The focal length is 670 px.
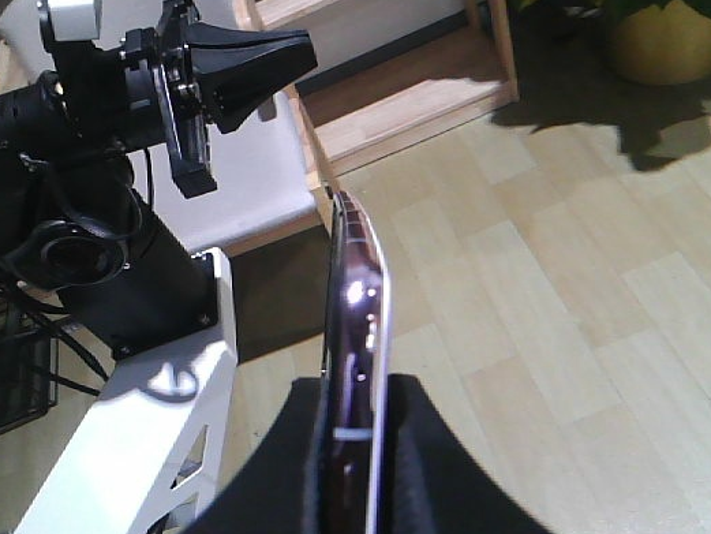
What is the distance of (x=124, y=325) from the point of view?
1.806ft

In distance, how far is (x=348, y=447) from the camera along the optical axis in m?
0.104

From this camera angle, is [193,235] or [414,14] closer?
[193,235]

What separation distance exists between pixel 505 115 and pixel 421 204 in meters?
0.350

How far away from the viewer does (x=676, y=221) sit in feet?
4.679

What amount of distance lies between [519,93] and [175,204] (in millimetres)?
983

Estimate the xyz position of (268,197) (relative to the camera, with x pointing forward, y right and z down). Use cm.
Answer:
(123.1, -15.8, -12.7)

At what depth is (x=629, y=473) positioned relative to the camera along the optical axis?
3.763ft

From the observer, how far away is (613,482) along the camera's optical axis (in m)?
1.145

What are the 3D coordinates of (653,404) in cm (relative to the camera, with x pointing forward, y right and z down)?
(120.8, 52.6, 24.4)

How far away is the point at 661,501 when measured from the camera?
43.60 inches

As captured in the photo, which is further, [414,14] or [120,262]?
[414,14]

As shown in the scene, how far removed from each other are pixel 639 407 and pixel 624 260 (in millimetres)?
332

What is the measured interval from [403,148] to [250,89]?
56.32 inches

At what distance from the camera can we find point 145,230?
19.84 inches

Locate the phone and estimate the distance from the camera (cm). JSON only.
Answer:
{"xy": [365, 294], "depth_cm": 11.7}

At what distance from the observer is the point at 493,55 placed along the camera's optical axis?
1.840m

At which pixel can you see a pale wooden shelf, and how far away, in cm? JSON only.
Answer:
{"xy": [397, 97], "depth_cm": 185.7}

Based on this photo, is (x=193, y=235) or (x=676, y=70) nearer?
(x=193, y=235)

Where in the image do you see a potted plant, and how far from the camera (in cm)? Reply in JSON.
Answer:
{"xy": [665, 30], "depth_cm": 152.9}
